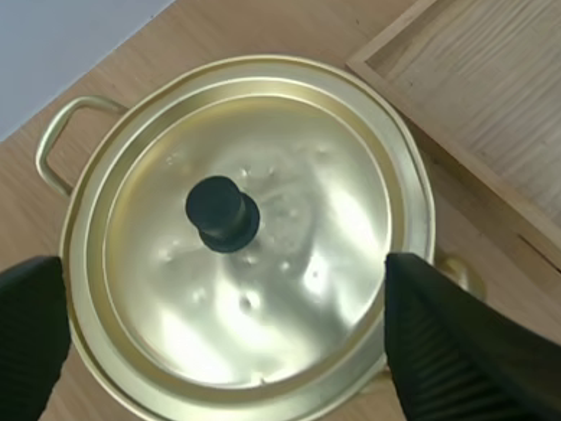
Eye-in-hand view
Suppose the wooden tray at pixel (560, 72) gets flicked horizontally so it leaves the picture as soon as possible. Does it go left or right?
=> right
If a marble started at the wooden tray at pixel (560, 72) and rolled straight toward the right edge of the photo, would it cross the photo's centre line?
=> no
